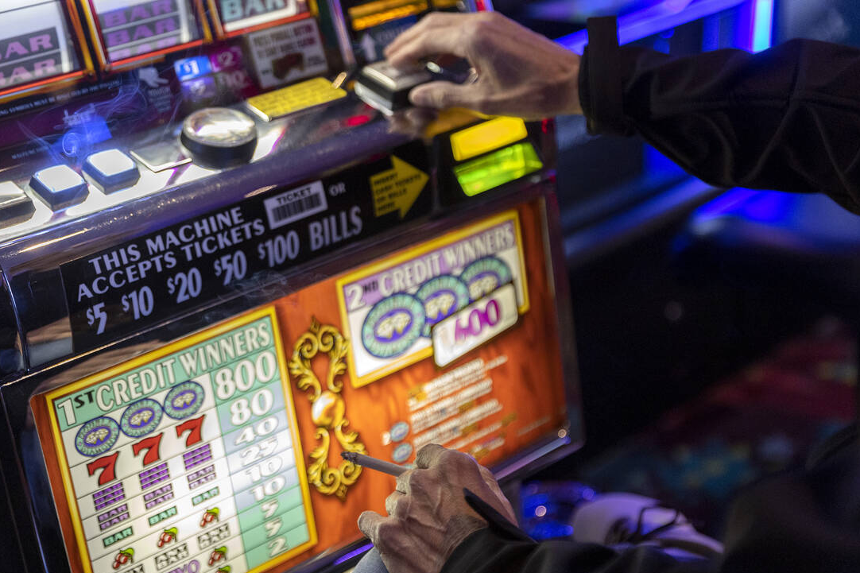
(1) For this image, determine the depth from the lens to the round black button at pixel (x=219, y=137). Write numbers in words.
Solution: One hundred twenty centimetres
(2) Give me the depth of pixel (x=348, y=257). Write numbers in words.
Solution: One hundred twenty-six centimetres
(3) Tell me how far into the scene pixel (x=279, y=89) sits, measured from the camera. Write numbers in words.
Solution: One hundred thirty centimetres
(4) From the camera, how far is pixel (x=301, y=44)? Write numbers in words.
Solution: One hundred thirty-one centimetres
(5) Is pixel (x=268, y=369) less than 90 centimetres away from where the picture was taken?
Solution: No
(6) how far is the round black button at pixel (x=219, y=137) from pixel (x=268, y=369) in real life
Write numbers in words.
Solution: Twenty-one centimetres
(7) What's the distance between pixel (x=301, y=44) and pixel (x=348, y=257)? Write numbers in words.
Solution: Twenty-one centimetres
